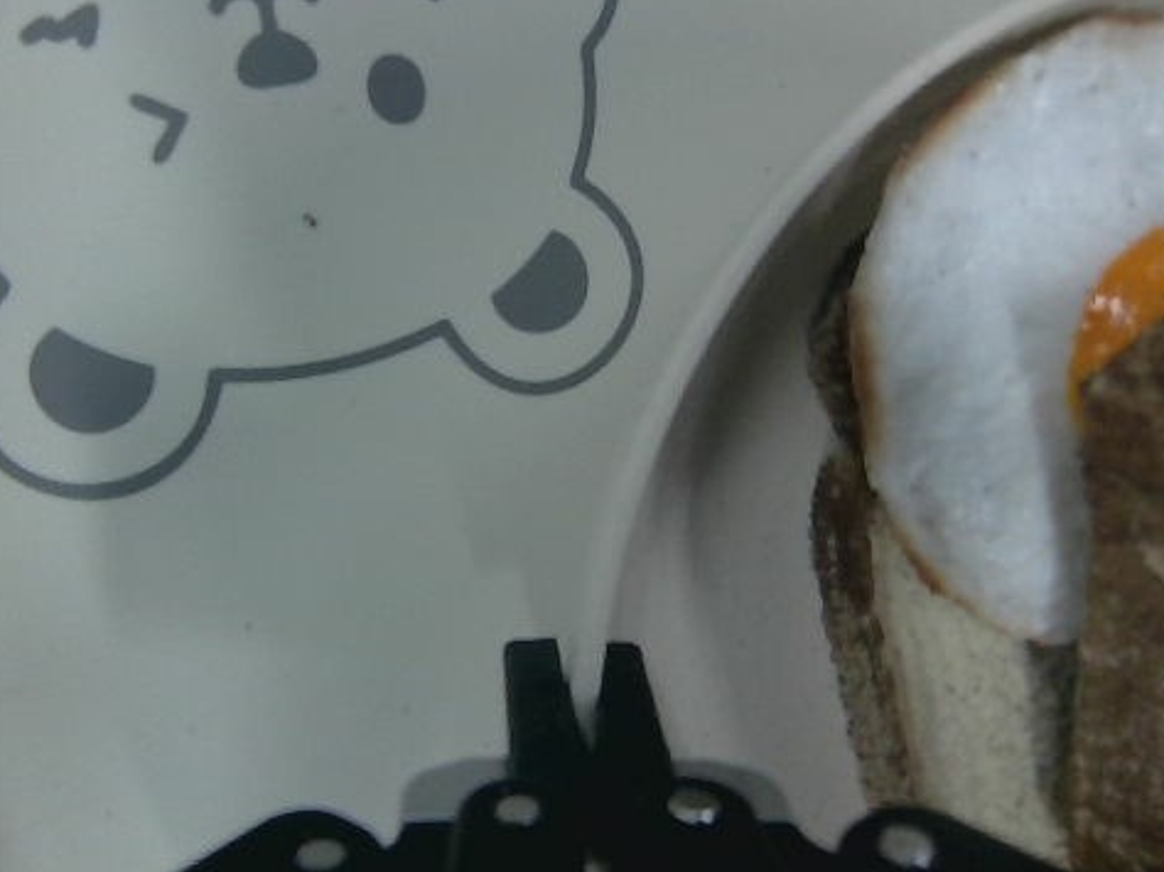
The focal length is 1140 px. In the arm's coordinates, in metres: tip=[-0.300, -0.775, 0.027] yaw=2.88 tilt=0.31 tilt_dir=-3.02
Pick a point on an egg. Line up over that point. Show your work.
Egg: pixel (1098, 155)
Going straight down, the gripper lands at: (508, 659)
Gap right in the picture ~ 0.074 m
Gap up in the picture ~ 0.077 m
Picture right, in the arm's axes = (cos(yaw), sin(yaw)) = (cos(2.88), sin(2.88)) = (-0.966, 0.259)
Picture up, in the arm's axes = (-sin(yaw), cos(yaw)) = (-0.259, -0.966)
Move = gap right * picture right + gap up * picture up = 0.074 * (-0.966, 0.259) + 0.077 * (-0.259, -0.966) = (-0.091, -0.055) m
Goal = tip + move = (-0.300, -0.775) + (-0.091, -0.055) = (-0.391, -0.830) m
Length of the move = sqrt((-0.091)**2 + (-0.055)**2) = 0.106 m
Lined up before moving (within 0.02 m)? 0.106 >= 0.02, so no
